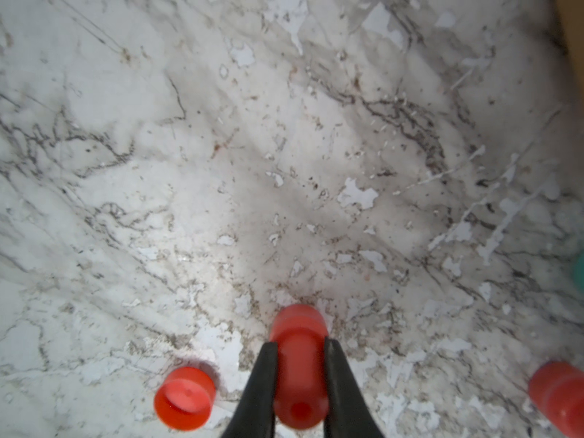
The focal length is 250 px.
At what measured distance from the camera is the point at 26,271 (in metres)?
0.108

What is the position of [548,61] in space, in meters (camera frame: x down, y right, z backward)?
(-0.056, 0.098, -0.093)

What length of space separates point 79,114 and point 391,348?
0.163m

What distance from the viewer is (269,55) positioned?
3.61 inches

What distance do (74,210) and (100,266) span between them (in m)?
0.024

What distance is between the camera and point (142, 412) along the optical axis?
0.403 ft

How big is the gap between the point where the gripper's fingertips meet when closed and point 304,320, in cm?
1.4

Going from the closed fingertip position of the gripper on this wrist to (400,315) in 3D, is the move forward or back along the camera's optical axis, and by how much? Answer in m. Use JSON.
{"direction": "forward", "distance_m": 0.017}

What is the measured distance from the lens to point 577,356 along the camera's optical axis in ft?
0.387

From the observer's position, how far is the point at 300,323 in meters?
0.095

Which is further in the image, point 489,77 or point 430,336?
point 430,336

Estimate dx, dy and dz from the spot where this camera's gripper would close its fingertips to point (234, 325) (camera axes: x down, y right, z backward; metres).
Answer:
(-0.005, -0.028, -0.018)

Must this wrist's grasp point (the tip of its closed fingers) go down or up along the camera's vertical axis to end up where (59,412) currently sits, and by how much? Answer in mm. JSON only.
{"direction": "down", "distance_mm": 39}

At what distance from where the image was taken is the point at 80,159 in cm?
9.9

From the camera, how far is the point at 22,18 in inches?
3.52

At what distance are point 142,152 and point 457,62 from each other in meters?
0.127

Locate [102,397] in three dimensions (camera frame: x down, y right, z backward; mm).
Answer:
(81, -93, -121)

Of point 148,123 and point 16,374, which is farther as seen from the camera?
point 16,374

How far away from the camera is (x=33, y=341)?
0.376 feet

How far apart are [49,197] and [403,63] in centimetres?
15.1

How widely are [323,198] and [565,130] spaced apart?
0.100 m

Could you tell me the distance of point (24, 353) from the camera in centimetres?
11.6

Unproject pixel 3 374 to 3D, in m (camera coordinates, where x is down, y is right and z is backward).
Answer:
(0.069, -0.138, -0.118)

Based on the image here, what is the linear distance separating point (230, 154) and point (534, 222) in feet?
0.433

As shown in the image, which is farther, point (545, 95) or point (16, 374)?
point (16, 374)
